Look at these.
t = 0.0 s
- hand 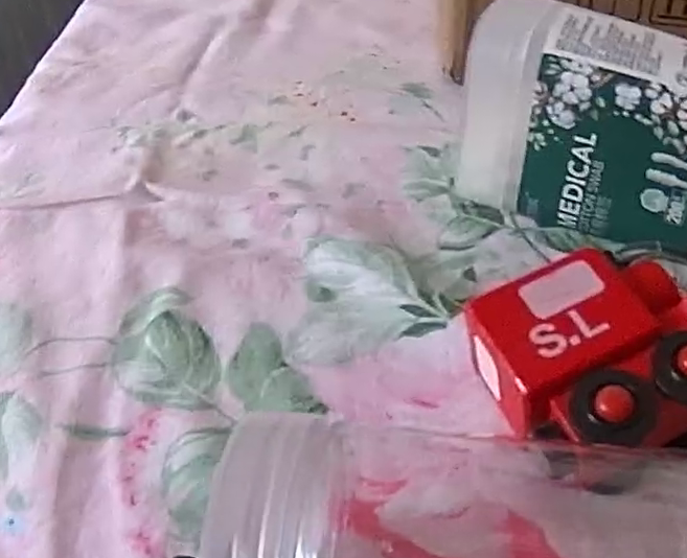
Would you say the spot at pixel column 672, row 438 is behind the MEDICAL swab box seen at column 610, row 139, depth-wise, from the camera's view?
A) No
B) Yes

A

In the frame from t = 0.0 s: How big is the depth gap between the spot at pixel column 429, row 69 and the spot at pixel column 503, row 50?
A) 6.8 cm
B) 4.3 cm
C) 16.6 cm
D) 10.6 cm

D

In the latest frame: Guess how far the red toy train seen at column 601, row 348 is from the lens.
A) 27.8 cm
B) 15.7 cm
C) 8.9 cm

B

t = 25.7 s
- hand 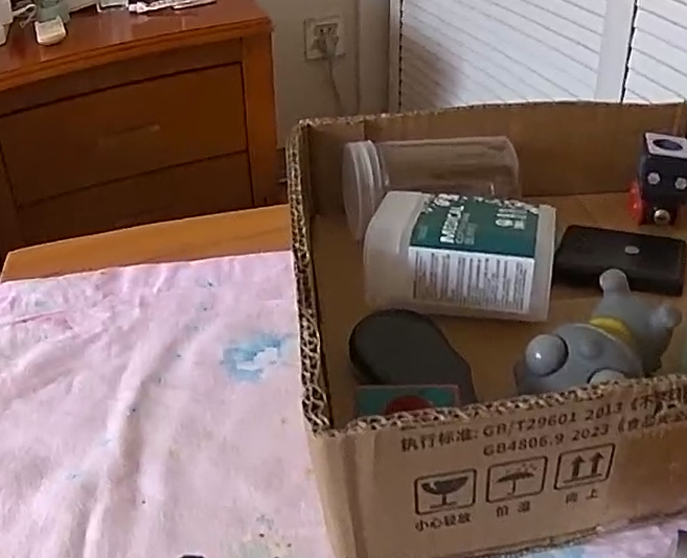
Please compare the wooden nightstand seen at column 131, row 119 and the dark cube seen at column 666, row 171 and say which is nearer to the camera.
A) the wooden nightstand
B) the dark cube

B

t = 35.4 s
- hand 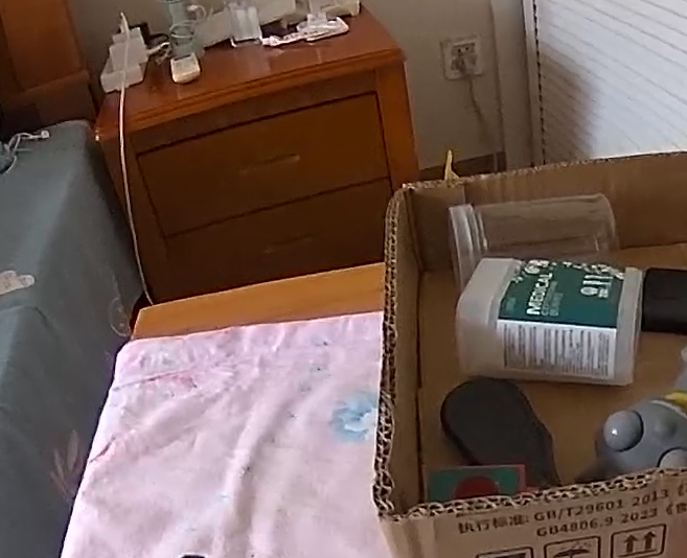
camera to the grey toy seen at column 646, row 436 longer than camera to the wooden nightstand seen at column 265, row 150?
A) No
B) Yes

A

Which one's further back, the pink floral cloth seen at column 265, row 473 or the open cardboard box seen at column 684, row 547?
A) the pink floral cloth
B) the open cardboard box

A

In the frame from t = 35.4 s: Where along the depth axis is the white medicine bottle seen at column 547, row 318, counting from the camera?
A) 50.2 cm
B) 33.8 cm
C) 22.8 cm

B

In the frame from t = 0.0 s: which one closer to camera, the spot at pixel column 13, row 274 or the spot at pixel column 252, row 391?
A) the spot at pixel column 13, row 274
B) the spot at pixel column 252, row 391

B

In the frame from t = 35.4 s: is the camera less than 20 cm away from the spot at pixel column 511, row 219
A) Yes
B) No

B

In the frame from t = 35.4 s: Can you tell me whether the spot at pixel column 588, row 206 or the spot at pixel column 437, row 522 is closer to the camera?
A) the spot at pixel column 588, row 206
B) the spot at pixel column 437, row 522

B

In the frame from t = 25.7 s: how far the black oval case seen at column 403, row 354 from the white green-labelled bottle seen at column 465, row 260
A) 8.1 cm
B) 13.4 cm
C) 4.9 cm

C

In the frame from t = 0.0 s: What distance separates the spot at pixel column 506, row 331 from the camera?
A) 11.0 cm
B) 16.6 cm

B

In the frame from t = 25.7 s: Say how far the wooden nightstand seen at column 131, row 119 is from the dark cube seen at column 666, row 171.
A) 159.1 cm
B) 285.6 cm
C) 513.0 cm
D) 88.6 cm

D

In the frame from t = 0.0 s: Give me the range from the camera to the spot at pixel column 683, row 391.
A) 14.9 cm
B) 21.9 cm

A

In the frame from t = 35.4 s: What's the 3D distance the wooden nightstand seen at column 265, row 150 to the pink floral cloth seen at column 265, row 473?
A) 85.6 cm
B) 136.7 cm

A

